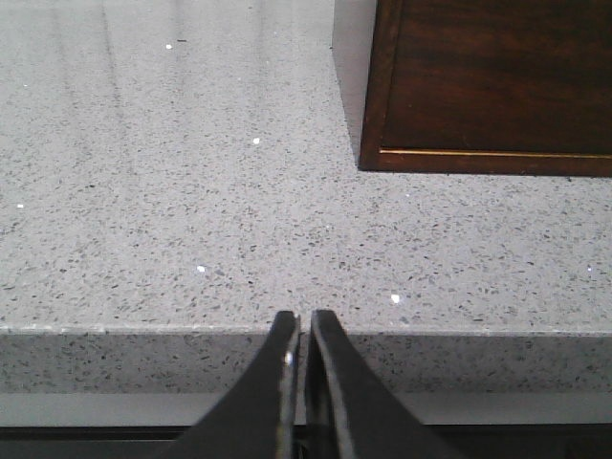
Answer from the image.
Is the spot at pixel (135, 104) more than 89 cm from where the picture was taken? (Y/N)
N
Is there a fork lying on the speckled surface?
No, there is no fork lying on the speckled surface.
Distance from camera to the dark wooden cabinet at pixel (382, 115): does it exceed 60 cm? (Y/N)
N
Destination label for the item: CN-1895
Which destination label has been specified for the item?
The specified destination label is CN-1895.
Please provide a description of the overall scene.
The scene shows a light grey, speckled countertop that is largely bare. A dark brown wooden piece with a lighter trim line along its lower edge stands at the upper right, and dark gripper fingers extend into view from the bottom centre.
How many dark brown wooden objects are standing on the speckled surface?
There is one dark brown wooden object standing on the speckled surface.
